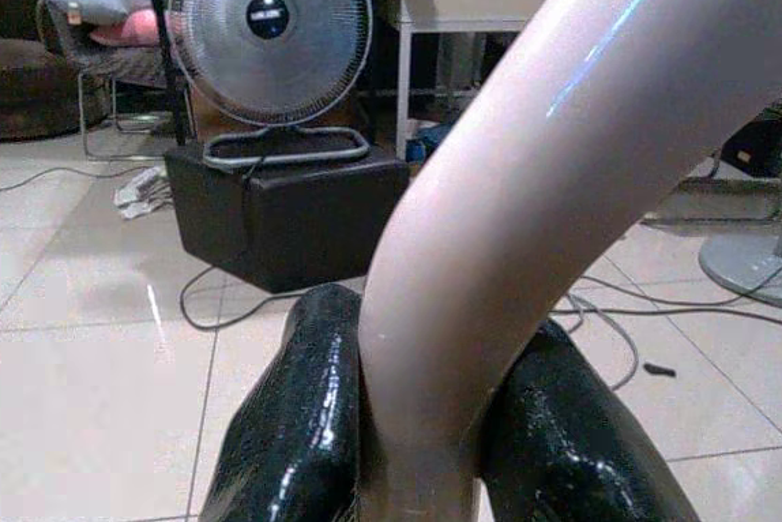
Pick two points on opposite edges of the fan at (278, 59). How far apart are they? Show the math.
Actual size ≈ 39.9 cm
Edges: (179, 59), (365, 59)
Size in the image = 365 − 179 = 186 px
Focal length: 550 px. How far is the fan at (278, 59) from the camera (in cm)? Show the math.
Depth = focal length × actual size / size in the image = 550 × 39.9 / 186 = 118.0 cm
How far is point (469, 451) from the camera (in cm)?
7.4
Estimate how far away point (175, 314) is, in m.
1.263
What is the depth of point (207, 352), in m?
1.156
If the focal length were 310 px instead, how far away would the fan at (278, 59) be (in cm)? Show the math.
Depth = focal length × actual size / size in the image = 310 × 39.9 / 186 = 66.5 cm
